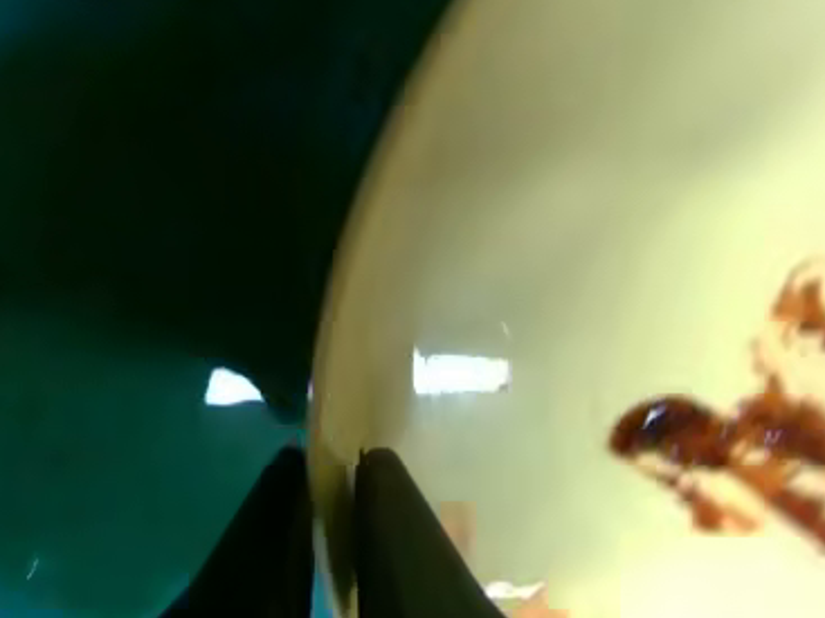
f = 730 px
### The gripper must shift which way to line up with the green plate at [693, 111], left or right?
Right.

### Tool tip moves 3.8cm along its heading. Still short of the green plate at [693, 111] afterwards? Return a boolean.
False

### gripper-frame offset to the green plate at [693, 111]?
4.7cm to the right, 4.4cm up, 2.0cm forward.

